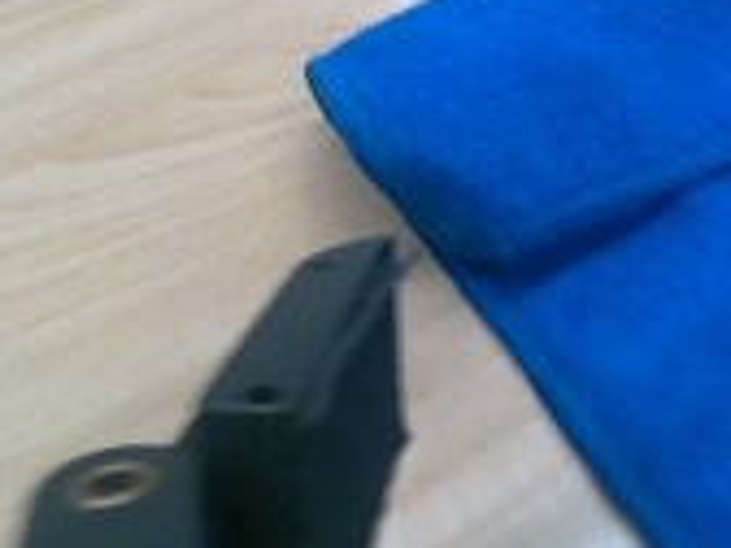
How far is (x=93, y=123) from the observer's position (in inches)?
8.08

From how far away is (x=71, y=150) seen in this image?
0.662 ft

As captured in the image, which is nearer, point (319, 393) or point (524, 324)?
point (319, 393)

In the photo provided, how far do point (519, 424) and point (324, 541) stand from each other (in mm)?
77

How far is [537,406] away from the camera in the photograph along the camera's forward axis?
5.86 inches

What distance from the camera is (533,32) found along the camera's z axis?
183 millimetres

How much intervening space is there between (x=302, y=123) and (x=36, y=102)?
5.8cm

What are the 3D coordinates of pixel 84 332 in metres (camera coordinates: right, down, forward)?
(-0.047, 0.010, 0.175)

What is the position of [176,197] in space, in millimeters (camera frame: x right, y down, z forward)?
(-35, -15, 189)

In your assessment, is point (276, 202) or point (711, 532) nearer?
point (711, 532)

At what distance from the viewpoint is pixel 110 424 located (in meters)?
0.163

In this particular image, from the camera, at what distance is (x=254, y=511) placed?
73 mm

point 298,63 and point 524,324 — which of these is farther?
point 298,63

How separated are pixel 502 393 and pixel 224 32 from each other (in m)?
0.109

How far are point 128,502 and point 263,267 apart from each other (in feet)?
0.352

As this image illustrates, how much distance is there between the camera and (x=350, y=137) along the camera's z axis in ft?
0.575

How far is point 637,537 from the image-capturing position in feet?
0.439

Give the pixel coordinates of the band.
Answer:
[489, 141]
